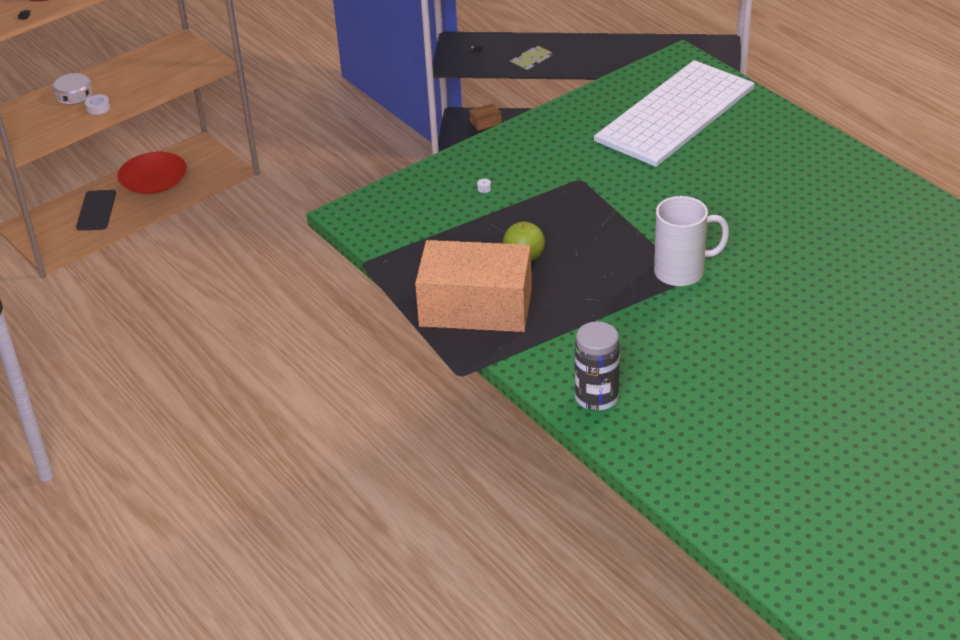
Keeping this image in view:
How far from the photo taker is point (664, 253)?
243.4cm

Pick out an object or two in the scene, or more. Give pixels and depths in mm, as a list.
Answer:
- keyboard (674,113): 2792 mm
- jar (597,366): 2201 mm

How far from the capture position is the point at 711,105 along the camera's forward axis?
280.6cm

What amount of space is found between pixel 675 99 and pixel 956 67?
162.5 centimetres

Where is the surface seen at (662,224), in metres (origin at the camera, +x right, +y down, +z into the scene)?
(0.273, -0.143, 2.404)

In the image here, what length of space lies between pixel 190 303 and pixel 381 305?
1.398 feet

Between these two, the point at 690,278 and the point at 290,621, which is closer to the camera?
the point at 690,278

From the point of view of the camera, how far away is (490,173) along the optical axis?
2.709 meters

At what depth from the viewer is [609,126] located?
2775 millimetres

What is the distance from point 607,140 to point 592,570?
0.786 metres

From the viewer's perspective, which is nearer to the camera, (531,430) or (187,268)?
(531,430)

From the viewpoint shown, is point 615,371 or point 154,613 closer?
point 615,371

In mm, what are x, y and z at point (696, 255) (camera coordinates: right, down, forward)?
(327, -97, 2431)

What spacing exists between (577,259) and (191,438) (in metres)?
1.079

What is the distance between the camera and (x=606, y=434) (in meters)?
2.226

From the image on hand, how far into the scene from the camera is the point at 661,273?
8.082 ft

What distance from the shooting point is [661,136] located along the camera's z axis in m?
2.740

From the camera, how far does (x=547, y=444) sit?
10.444ft
